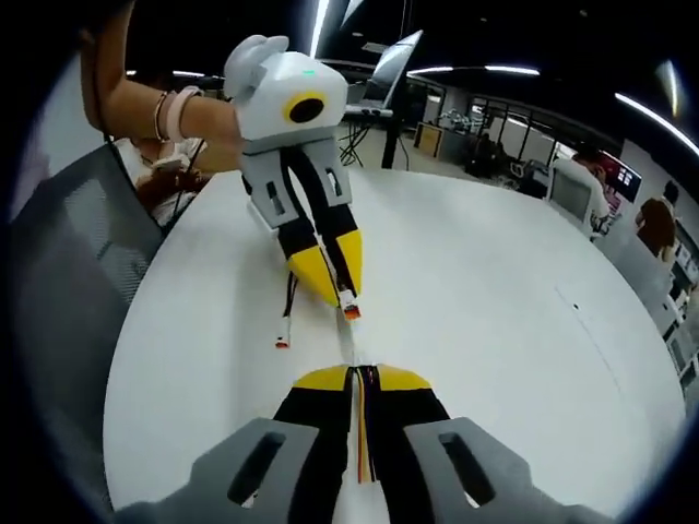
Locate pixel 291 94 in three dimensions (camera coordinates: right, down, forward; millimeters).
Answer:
(-39, -100, 104)

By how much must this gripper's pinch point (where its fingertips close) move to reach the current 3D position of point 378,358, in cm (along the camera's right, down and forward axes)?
(0.6, 1.9, 4.5)

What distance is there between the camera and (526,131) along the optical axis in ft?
11.341

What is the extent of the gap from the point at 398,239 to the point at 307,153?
0.179 m

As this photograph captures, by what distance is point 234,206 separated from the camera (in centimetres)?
32.8

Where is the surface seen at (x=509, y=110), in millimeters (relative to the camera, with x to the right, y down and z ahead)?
(3601, -3641, 3646)

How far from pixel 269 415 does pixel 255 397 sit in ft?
0.055

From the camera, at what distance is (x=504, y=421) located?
0.418 ft

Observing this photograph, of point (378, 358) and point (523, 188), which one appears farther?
point (523, 188)

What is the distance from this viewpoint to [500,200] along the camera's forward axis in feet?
1.841

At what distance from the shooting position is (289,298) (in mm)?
206

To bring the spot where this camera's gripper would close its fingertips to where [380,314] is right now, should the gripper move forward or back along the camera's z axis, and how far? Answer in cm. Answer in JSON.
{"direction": "forward", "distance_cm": 7.9}

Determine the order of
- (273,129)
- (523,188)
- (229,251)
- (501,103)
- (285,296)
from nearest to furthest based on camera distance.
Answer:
1. (273,129)
2. (285,296)
3. (229,251)
4. (523,188)
5. (501,103)

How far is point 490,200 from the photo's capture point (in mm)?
534

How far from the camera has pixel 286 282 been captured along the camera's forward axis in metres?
0.223

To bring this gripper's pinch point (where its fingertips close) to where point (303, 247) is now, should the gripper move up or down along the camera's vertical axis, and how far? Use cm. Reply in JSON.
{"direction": "up", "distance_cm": 6.7}

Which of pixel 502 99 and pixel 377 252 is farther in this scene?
pixel 502 99

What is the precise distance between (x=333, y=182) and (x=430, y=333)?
0.156m

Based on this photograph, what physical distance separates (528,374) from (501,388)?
0.041 m

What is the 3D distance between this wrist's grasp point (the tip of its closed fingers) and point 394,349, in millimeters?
58

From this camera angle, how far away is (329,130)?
157 mm

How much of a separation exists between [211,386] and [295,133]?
7.73 inches

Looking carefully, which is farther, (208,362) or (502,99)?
(502,99)

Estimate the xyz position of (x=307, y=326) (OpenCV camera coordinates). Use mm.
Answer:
(-42, 53, 187)

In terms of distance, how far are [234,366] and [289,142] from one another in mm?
176

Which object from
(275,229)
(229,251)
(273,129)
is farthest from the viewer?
(229,251)

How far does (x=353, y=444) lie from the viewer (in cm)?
12.0
